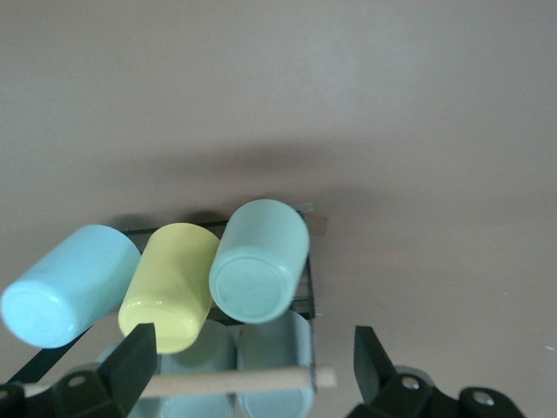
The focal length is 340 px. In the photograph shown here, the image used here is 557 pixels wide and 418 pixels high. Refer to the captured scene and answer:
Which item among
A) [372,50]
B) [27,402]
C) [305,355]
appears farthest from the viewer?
[372,50]

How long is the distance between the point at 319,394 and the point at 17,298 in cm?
36.7

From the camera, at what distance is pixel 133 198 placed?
37.7 cm

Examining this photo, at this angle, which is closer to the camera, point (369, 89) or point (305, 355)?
point (305, 355)

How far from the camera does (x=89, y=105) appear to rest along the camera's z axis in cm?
34.9

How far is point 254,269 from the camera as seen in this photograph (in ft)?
0.715

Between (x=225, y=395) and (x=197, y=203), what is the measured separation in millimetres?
197

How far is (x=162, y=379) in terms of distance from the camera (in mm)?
217

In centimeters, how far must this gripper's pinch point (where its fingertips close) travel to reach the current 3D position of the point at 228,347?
15.5

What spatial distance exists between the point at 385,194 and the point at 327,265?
0.338 feet

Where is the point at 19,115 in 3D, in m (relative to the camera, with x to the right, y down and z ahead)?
(-0.278, -0.101, 0.355)

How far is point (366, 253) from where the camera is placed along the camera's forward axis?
385 millimetres

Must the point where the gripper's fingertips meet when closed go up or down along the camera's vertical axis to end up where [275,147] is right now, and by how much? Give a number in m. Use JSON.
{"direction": "up", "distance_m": 0.126}

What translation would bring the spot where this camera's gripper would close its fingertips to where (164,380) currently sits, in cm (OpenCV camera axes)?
(-6.4, 5.0, 5.2)

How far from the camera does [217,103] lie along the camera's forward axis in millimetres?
343

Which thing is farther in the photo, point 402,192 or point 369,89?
point 402,192

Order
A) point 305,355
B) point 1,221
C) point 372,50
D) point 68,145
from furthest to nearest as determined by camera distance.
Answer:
point 1,221 → point 68,145 → point 372,50 → point 305,355

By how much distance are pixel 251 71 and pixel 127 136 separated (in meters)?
0.149

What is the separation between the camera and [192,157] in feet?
1.183

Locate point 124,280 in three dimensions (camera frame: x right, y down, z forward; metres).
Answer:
(-0.132, 0.060, 0.283)

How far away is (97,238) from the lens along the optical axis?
0.934 ft

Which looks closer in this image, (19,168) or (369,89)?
(369,89)

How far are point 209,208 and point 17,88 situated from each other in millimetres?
232

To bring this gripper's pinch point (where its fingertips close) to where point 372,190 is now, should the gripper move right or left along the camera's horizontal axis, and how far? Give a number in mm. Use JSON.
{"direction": "right", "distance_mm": 109}

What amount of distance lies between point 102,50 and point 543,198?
1.591 feet

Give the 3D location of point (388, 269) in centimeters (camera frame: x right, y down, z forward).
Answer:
(12.5, 6.9, 39.0)

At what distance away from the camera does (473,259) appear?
0.382 meters
